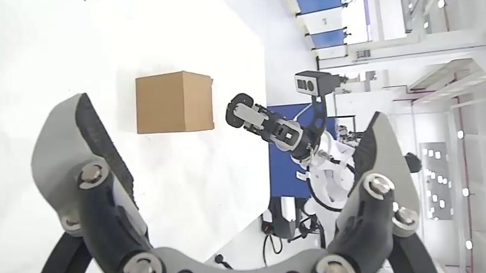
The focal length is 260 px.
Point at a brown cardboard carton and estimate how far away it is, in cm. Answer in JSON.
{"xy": [175, 102], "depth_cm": 33.9}
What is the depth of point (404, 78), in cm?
605.9
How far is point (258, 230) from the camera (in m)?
2.62
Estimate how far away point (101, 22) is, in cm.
32.0
